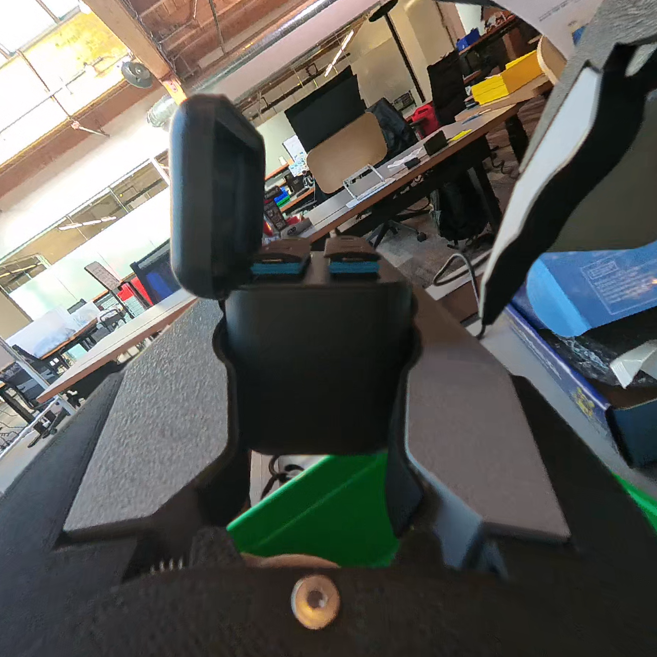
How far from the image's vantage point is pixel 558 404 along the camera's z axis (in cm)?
35.7

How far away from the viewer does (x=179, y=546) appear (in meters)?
0.066

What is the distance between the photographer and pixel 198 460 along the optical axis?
72 millimetres

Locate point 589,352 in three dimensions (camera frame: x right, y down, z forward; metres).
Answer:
(0.207, 0.018, 0.323)

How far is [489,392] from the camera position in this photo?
0.087m

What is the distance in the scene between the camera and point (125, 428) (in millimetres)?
77

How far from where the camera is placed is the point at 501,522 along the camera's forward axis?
6.3 centimetres

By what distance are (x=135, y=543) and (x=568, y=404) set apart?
14.81 inches

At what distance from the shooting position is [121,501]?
6.5 cm

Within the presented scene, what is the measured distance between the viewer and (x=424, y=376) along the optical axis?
91 millimetres

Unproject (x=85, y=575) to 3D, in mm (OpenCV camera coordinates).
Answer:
(-34, 35, 56)

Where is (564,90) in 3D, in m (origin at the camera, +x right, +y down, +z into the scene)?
(0.084, -0.085, 0.143)

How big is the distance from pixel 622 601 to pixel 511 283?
0.446 feet

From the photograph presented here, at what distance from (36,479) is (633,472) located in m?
0.343

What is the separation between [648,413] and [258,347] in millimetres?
273

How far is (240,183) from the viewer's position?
10.4 centimetres
